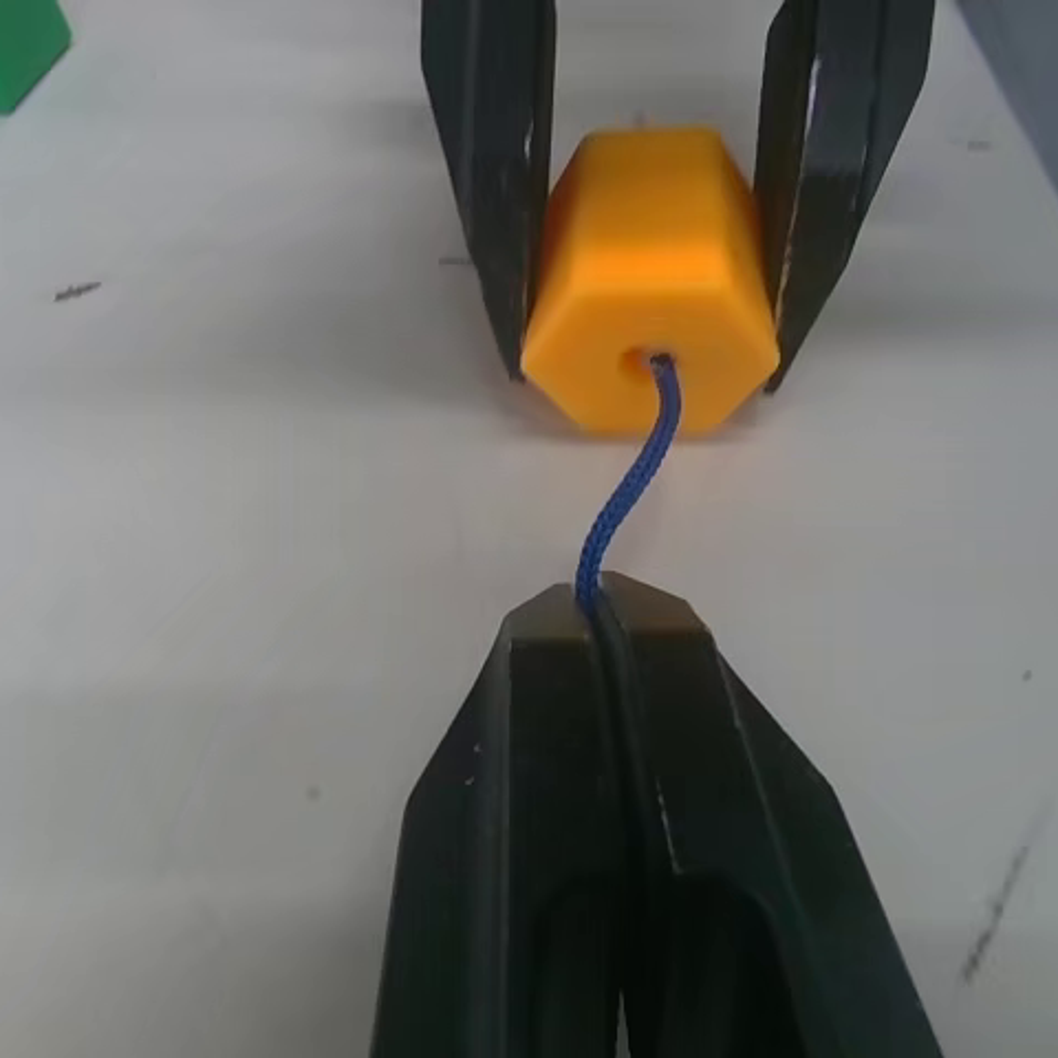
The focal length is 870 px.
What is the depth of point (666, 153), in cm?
10.9
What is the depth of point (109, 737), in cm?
10.1
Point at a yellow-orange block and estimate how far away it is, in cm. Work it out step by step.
Location: (653, 263)
Edges: (541, 279), (761, 279)
Size in pixels = 761 - 541 = 220 px
Physical size: about 2.7 cm
Distance from the camera = focal length * physical size / size in pixels = 870 * 2.7 / 220 = 10.7 cm
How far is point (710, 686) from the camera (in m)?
0.071
